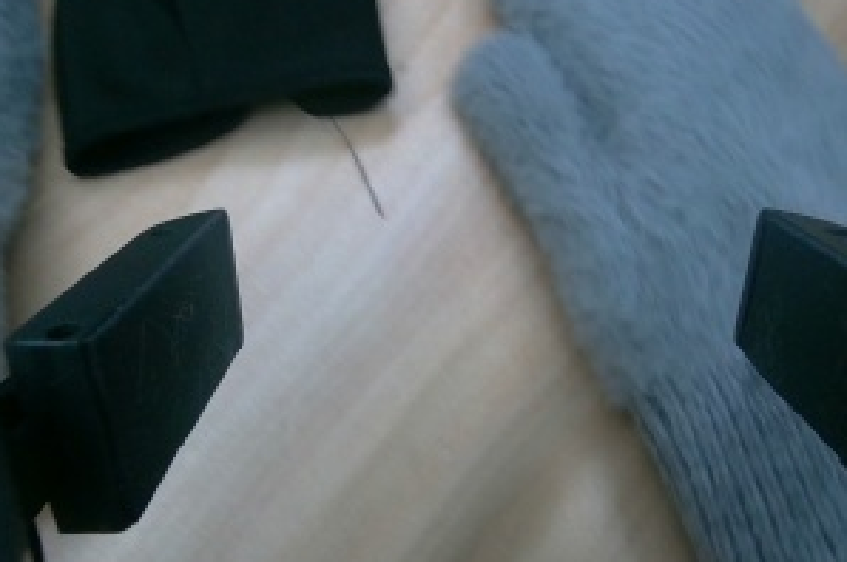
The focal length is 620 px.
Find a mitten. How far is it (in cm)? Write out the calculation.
Location: (217, 4)
Endpoints: (54, 47), (373, 6)
Size in the image = √((373 − 54)² + (47 − 6)²) = 322 px
Physical size ≈ 9.0 cm
Depth = focal length × physical size ÷ size in the image = 620 × 9.0 ÷ 322 = 17.3 cm
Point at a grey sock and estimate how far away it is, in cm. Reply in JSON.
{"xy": [663, 112], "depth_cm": 16.3}
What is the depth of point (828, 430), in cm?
7.9
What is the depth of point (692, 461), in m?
0.131
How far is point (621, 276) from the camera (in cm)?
14.7
